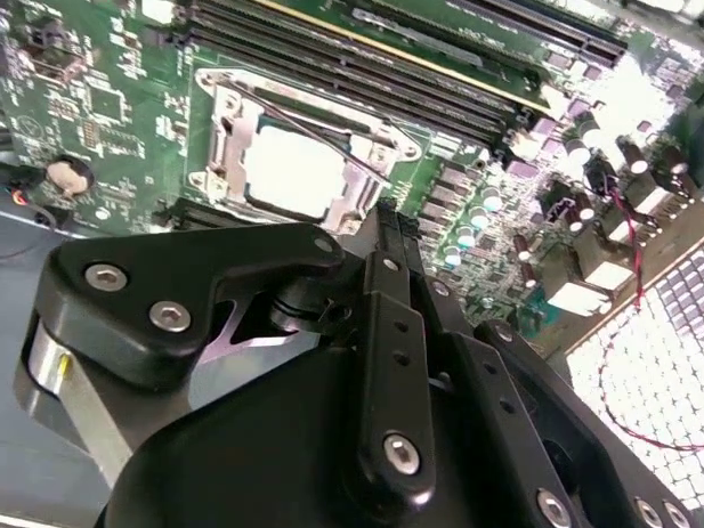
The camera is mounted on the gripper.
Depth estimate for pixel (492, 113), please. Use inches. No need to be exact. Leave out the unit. 7
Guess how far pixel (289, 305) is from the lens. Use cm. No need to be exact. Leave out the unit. 11
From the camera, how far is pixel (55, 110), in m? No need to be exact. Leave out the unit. 0.21
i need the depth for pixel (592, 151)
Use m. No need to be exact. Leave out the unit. 0.20
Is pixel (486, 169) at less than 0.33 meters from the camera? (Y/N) Y
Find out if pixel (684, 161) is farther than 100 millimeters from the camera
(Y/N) Y
